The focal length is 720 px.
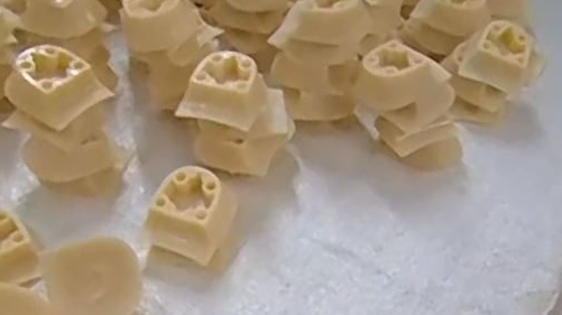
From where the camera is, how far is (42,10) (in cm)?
41.2

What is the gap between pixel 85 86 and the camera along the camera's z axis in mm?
367

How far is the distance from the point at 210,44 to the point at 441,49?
0.494ft

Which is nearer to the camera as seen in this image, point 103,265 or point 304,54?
point 103,265

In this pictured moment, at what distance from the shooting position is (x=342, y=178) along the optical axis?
39.6cm

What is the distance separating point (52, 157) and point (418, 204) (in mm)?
190

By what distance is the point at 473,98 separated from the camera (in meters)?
0.425

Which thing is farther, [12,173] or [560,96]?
[560,96]

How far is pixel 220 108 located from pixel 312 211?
0.243 ft

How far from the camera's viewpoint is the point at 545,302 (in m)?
0.341

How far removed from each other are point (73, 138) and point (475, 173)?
0.217m

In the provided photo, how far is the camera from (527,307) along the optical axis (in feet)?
1.102

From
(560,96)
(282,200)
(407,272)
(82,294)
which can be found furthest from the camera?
(560,96)

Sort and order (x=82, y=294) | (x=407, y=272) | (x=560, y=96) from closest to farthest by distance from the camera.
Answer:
(x=82, y=294) → (x=407, y=272) → (x=560, y=96)

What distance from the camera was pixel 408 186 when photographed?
1.273ft

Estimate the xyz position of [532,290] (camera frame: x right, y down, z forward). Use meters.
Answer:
(0.121, 0.064, 0.343)

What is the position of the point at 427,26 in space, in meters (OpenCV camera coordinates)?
(0.094, -0.084, 0.458)

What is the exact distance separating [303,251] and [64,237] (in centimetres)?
12.0

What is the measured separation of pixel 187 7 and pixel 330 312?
18.3 centimetres

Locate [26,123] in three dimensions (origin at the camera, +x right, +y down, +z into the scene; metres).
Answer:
(-0.127, -0.017, 0.363)

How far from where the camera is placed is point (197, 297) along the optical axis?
1.112ft

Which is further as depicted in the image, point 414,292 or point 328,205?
point 328,205

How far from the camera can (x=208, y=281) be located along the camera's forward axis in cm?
34.5
